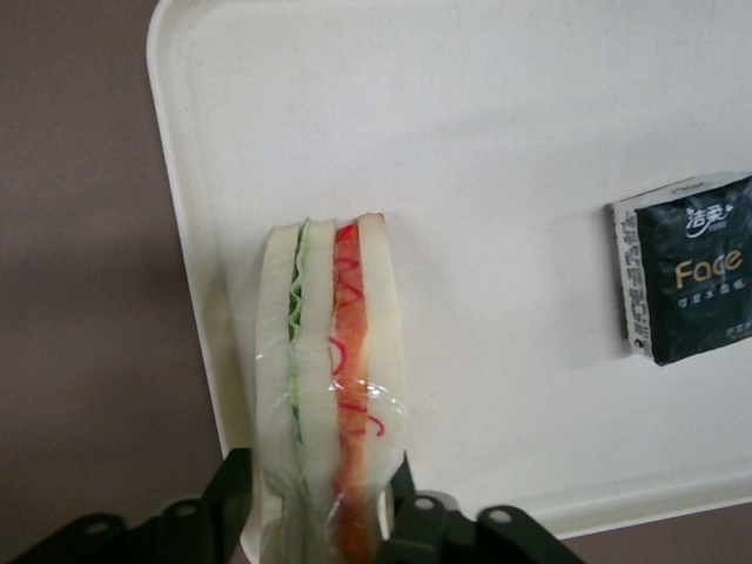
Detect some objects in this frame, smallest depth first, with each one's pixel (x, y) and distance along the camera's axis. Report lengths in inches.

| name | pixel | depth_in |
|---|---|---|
| black tissue pack | [683, 247] | 7.3 |
| white tray | [494, 140] | 7.7 |

